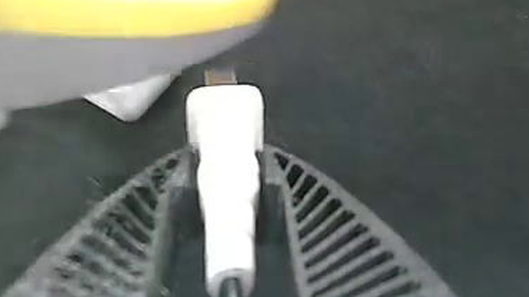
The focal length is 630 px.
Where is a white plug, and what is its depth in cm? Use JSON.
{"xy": [225, 168], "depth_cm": 11.9}
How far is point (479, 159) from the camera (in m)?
0.189
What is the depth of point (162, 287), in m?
0.093
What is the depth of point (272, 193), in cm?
11.8
